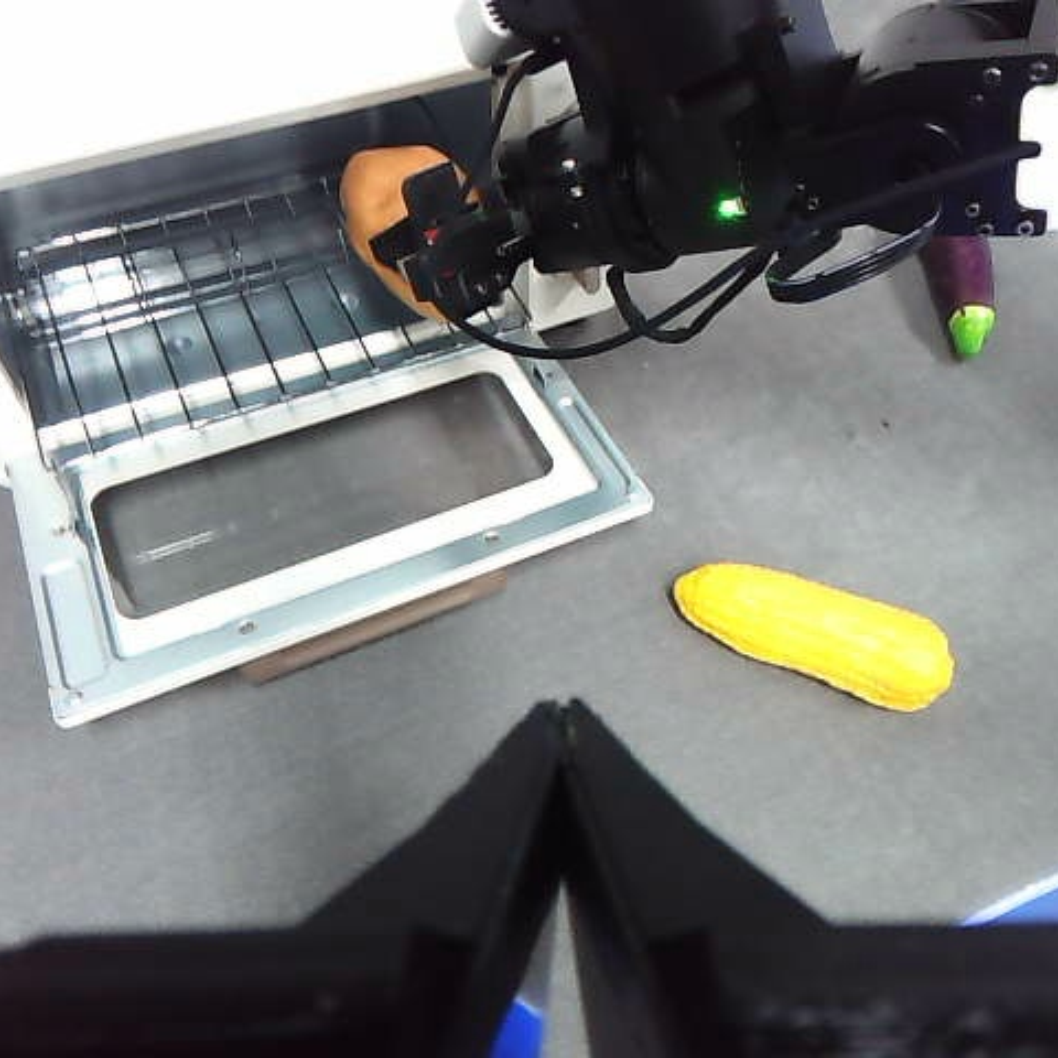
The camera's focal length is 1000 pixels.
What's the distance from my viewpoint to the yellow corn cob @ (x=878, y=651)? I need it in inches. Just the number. 18.2
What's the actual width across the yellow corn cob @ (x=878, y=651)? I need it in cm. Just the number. 4.3
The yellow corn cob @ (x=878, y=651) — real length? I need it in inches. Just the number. 5.3
